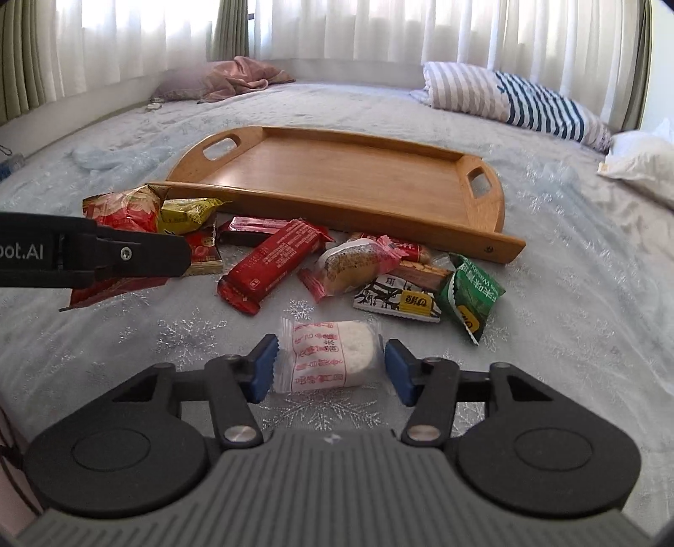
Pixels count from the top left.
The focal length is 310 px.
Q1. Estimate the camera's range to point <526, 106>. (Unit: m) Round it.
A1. 0.95 m

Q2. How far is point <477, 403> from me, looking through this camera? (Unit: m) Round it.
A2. 0.13 m

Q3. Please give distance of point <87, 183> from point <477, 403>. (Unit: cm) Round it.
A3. 52 cm

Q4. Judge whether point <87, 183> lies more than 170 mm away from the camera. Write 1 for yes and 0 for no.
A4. 1

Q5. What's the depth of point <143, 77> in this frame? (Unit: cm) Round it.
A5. 99 cm

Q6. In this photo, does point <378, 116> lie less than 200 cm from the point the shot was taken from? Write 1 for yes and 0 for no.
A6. 1

